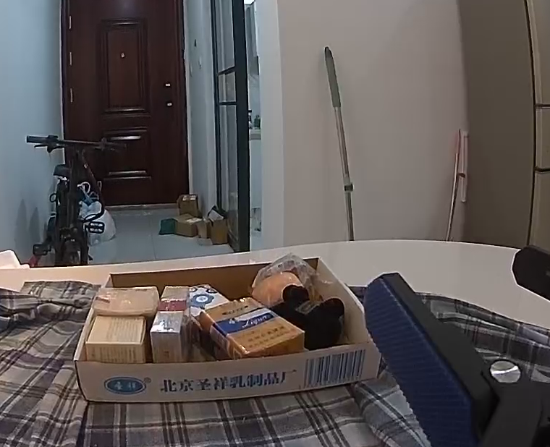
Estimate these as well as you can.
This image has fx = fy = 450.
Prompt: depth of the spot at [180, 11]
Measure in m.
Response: Approximately 3.89 m

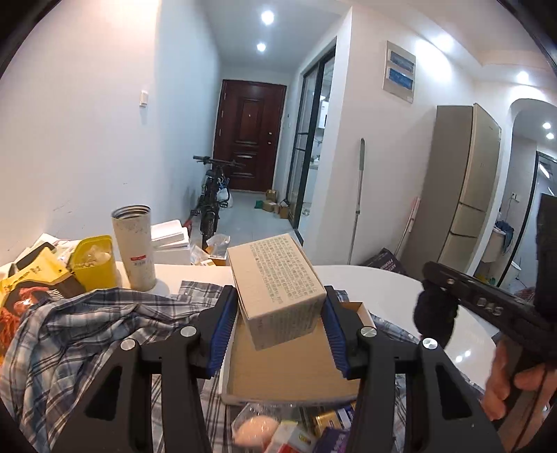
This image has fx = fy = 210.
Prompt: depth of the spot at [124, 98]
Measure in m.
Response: Approximately 0.68 m

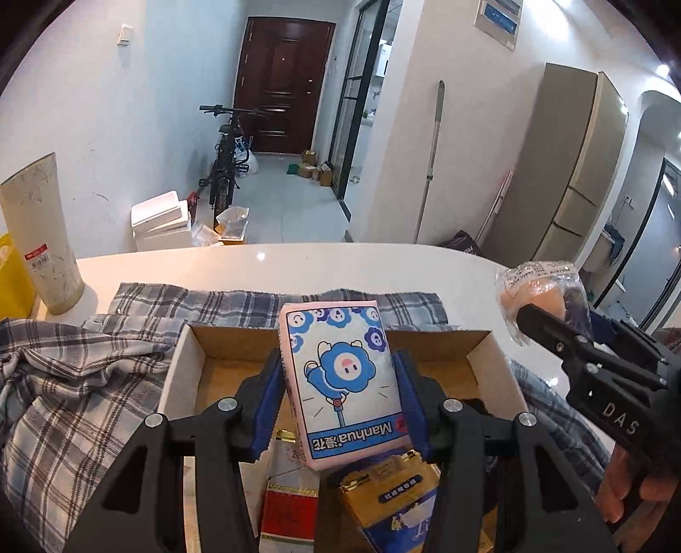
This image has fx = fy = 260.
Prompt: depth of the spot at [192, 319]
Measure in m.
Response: Approximately 0.21 m

